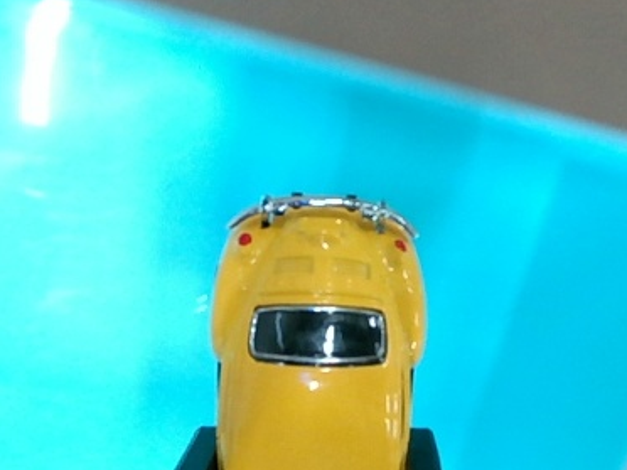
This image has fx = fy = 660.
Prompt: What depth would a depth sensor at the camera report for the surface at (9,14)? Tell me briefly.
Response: 24.0cm.

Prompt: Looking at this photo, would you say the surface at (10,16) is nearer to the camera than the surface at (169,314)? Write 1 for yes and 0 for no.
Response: 1

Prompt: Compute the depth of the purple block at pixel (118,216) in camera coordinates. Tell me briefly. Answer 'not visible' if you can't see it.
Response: not visible

